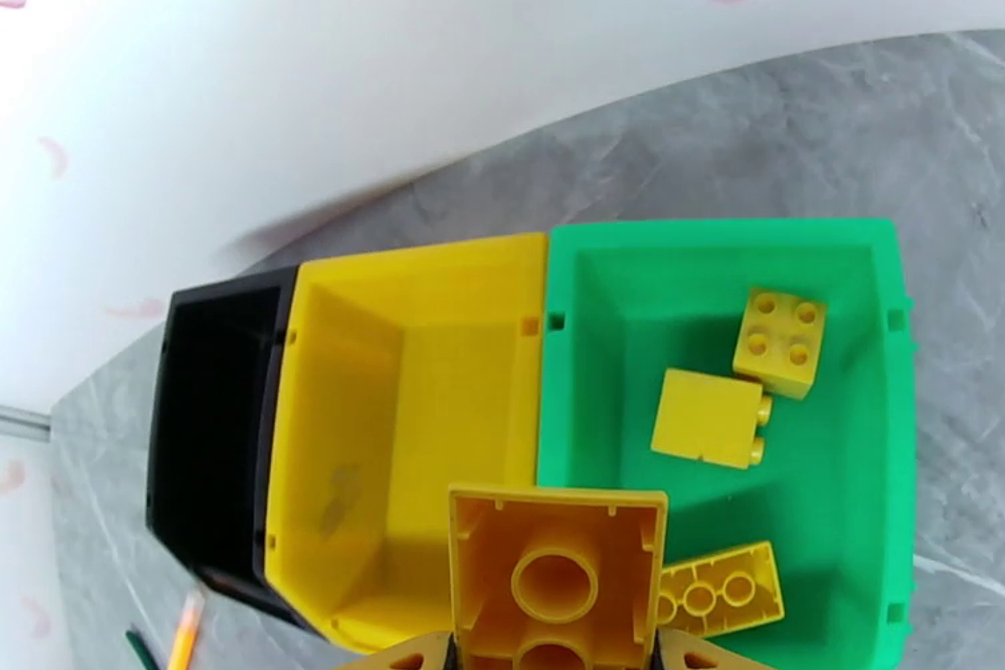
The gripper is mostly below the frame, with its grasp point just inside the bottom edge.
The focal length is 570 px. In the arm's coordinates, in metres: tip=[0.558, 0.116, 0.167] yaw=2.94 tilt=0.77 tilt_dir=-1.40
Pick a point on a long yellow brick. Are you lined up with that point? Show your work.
Long yellow brick: at (554, 582)
Where the gripper would land, going straight down: (562, 656)
Offset right in the picture ≈ 0.003 m
Offset up in the picture ≈ 0.016 m
Picture right, in the arm's axes = (cos(yaw), sin(yaw)) = (cos(2.94), sin(2.94)) = (-0.980, 0.200)
Picture up, in the arm's axes = (-sin(yaw), cos(yaw)) = (-0.200, -0.980)
Move = offset right × picture right + offset up × picture up = 0.003 × (-0.980, 0.200) + 0.016 × (-0.200, -0.980) = (-0.006, -0.015) m
New position = tip + move = (0.558, 0.116) + (-0.006, -0.015) = (0.552, 0.101) m
Distance to move = √((-0.006)² + (-0.015)²) = 0.016 m
Lined up (within 0.02 m)? 0.016 < 0.02, so yes
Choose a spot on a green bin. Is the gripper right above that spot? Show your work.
Green bin: at (854, 542)
Where the gripper would land, going straight down: (562, 656)
Offset right in the picture ≈ 0.073 m
Offset up in the picture ≈ 0.008 m
Picture right, in the arm's axes = (cos(yaw), sin(yaw)) = (cos(2.94), sin(2.94)) = (-0.980, 0.200)
Picture up, in the arm's axes = (-sin(yaw), cos(yaw)) = (-0.200, -0.980)
Move = offset right × picture right + offset up × picture up = 0.073 × (-0.980, 0.200) + 0.008 × (-0.200, -0.980) = (-0.073, 0.007) m
New position = tip + move = (0.558, 0.116) + (-0.073, 0.007) = (0.485, 0.123) m
Distance to move = √((-0.073)² + 0.007²) = 0.073 m
Lined up (within 0.02 m)? 0.073 ≥ 0.02, so no
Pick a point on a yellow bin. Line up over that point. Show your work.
Yellow bin: at (387, 369)
Where the gripper would land, going straight down: (562, 656)
Offset right in the picture ≈ -0.139 m
Offset up in the picture ≈ 0.096 m
Picture right, in the arm's axes = (cos(yaw), sin(yaw)) = (cos(2.94), sin(2.94)) = (-0.980, 0.200)
Picture up, in the arm's axes = (-sin(yaw), cos(yaw)) = (-0.200, -0.980)
Move = offset right × picture right + offset up × picture up = -0.139 × (-0.980, 0.200) + 0.096 × (-0.200, -0.980) = (0.117, -0.122) m
New position = tip + move = (0.558, 0.116) + (0.117, -0.122) = (0.675, -0.006) m
Distance to move = √(0.117² + (-0.122)²) = 0.169 m
Lined up to begin with (within 0.02 m)? 0.169 ≥ 0.02, so no
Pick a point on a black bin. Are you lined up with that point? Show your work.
Black bin: at (200, 422)
Where the gripper would land, going straight down: (562, 656)
Offset right in the picture ≈ -0.265 m
Offset up in the picture ≈ 0.069 m
Picture right, in the arm's axes = (cos(yaw), sin(yaw)) = (cos(2.94), sin(2.94)) = (-0.980, 0.200)
Picture up, in the arm's axes = (-sin(yaw), cos(yaw)) = (-0.200, -0.980)
Move = offset right × picture right + offset up × picture up = -0.265 × (-0.980, 0.200) + 0.069 × (-0.200, -0.980) = (0.246, -0.121) m
New position = tip + move = (0.558, 0.116) + (0.246, -0.121) = (0.804, -0.005) m
Distance to move = √(0.246² + (-0.121)²) = 0.274 m
Lined up (within 0.02 m)? 0.274 ≥ 0.02, so no
